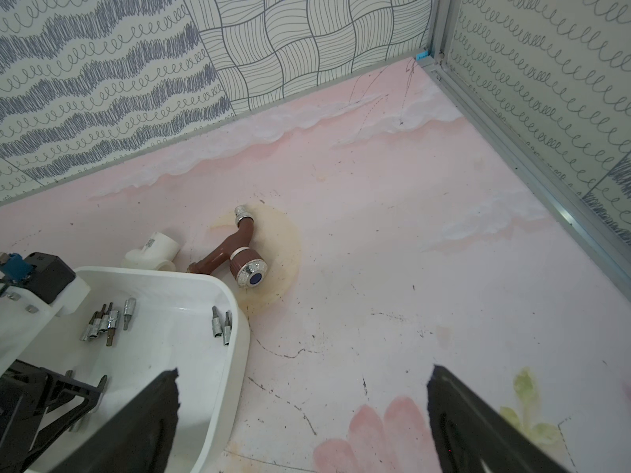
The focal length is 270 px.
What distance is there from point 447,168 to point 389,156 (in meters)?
0.075

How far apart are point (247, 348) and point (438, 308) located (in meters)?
0.195

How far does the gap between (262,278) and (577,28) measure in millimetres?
427

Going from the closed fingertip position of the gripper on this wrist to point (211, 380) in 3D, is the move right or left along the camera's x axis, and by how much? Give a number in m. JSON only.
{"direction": "left", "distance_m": 0.102}

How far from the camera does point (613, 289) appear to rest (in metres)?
0.262

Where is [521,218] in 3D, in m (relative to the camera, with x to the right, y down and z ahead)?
(0.226, -0.019, 0.307)

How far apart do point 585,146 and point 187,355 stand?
0.511 metres

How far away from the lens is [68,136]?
442mm

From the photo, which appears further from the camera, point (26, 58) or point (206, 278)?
point (26, 58)

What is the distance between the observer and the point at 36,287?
0.193 meters

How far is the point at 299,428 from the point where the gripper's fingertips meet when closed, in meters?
0.188

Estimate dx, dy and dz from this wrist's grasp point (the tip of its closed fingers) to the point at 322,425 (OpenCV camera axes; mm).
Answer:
(10, 110, 148)

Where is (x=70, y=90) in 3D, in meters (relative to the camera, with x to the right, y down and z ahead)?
(-0.387, -0.215, 0.389)

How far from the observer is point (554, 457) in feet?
0.705

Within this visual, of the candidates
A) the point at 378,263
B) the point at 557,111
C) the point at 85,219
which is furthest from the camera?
the point at 85,219

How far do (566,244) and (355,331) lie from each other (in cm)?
23.1

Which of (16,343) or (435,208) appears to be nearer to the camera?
(16,343)

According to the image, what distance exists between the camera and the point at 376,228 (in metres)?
0.327

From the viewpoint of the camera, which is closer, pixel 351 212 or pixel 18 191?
pixel 351 212

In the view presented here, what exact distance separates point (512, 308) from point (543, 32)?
31.5 centimetres

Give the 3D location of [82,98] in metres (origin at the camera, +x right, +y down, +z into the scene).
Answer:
(-0.380, -0.209, 0.404)

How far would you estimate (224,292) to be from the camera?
0.246 metres

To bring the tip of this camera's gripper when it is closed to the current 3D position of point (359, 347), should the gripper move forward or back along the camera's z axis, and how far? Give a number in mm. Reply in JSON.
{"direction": "forward", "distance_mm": 173}

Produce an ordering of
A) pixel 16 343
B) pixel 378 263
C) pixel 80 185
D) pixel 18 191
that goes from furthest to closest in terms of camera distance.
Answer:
pixel 18 191, pixel 80 185, pixel 378 263, pixel 16 343

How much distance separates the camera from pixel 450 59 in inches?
19.84

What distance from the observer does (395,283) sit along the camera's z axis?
29.3 centimetres

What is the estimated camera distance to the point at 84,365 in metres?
0.297
